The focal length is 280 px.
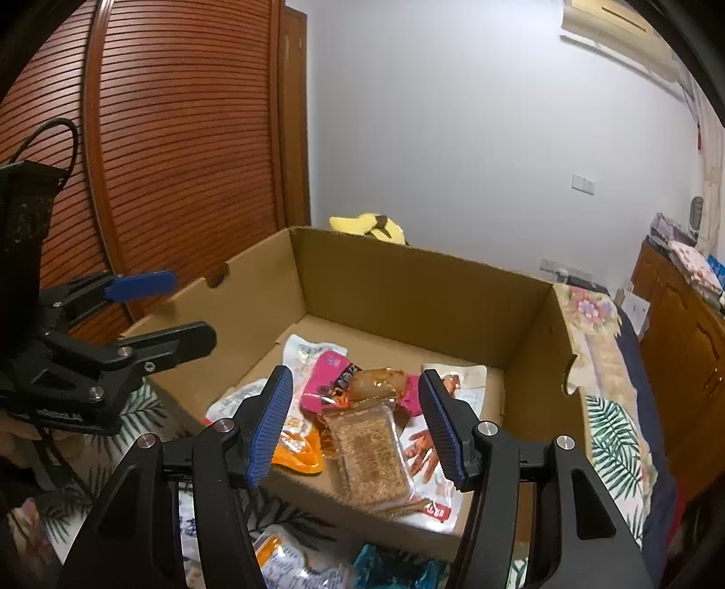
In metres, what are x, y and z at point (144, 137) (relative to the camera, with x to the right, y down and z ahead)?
(-0.552, -0.425, 0.475)

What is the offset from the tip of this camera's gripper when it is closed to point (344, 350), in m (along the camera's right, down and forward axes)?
(-0.014, 0.021, 0.190)

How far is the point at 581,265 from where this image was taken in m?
1.446

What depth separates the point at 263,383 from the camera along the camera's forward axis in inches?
10.89

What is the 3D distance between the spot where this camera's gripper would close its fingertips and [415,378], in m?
0.149

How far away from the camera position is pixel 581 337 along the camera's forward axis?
0.715 meters

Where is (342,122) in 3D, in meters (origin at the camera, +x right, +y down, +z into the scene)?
(-0.090, -1.253, 1.680)

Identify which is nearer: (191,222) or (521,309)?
(521,309)

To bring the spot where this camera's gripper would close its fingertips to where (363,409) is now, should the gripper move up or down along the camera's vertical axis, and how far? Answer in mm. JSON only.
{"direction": "down", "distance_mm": 54}

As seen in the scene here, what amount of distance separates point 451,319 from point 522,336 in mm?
82

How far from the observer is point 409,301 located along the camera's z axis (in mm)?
303

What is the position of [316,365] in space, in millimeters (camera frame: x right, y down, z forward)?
(-38, 65, 269)

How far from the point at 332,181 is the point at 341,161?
0.174 meters

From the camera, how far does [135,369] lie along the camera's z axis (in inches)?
3.39

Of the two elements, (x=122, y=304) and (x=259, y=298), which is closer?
(x=259, y=298)

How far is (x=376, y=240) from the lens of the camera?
286 millimetres

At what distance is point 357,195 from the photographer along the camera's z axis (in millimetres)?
1954

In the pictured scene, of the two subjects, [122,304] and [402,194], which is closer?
[122,304]

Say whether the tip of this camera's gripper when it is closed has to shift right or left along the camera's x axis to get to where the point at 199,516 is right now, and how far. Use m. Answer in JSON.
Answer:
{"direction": "left", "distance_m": 0.036}

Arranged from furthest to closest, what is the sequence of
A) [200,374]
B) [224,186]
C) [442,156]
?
[442,156] → [224,186] → [200,374]

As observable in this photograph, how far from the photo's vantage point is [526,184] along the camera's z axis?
4.552ft

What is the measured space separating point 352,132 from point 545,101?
4.357 feet

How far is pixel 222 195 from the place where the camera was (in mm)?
804

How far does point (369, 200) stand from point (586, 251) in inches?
63.10

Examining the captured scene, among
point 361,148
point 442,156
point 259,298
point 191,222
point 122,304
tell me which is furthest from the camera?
point 361,148

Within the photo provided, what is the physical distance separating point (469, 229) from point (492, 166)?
1.523 feet

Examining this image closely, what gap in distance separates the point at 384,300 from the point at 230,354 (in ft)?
0.590
